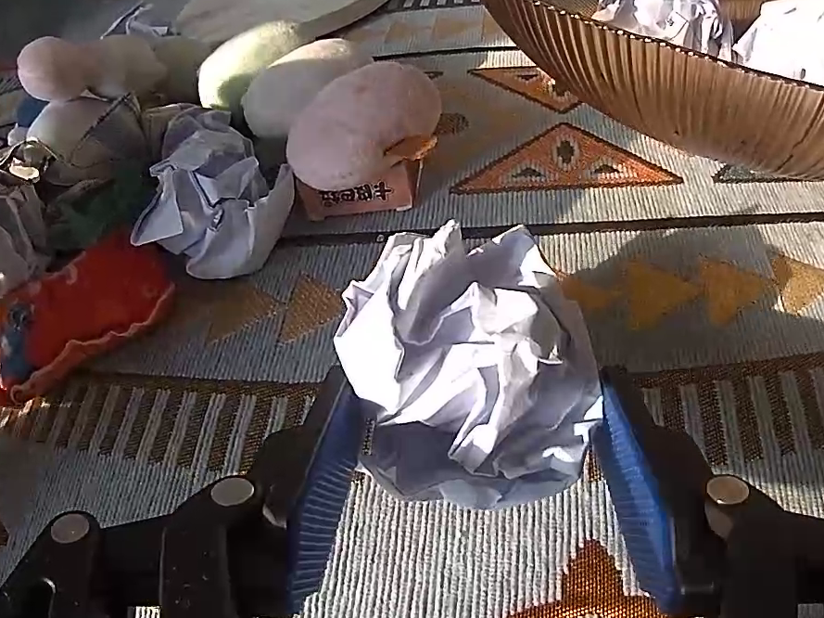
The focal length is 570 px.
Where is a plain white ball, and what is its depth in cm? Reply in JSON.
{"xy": [466, 366], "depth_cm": 9.9}
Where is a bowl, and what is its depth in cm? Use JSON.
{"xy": [652, 105], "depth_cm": 15.4}
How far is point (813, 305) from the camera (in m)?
0.159
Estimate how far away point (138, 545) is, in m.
0.064
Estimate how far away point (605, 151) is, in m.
0.219
